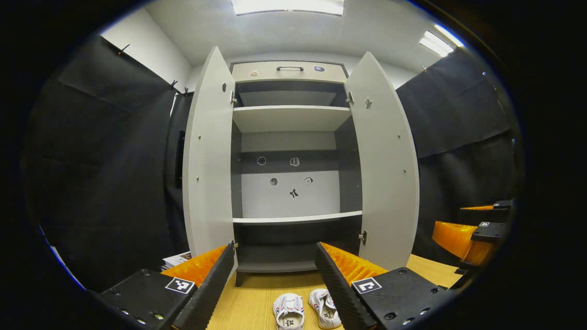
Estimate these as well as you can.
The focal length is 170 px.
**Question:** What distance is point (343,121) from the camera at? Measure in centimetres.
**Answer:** Looks like 68.1cm.

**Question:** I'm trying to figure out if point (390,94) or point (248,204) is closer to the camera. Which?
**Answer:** That would be point (390,94).

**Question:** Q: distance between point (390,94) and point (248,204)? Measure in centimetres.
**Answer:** 71.1cm or so.

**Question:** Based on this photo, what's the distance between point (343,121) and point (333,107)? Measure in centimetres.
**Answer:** About 11.9cm, straight-line.

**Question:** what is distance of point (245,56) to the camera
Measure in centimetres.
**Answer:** Looks like 162.2cm.

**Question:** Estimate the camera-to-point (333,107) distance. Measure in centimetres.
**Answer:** Roughly 58.4cm.

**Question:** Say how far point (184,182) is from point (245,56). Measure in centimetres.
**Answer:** ~216.6cm

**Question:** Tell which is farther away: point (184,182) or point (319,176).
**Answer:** It's point (319,176).

